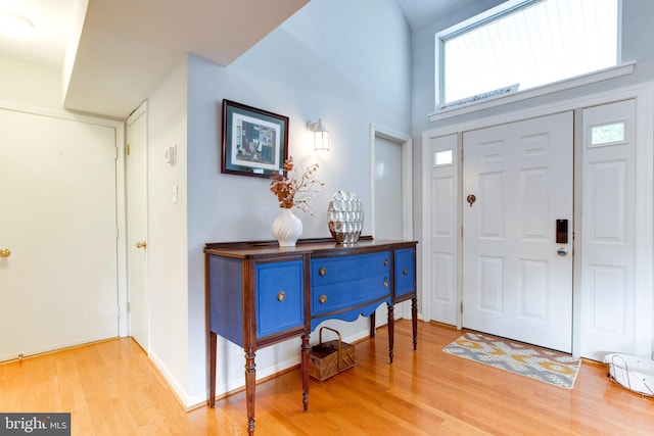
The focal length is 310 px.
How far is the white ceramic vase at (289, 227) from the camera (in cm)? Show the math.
Endpoints: (287, 208), (287, 247)
True size: about 25.4 cm
Apparent size = 247 - 208 = 39 px
Distance from the camera = focal length * true size / apparent size = 310 * 25.4 / 39 = 201.9 cm
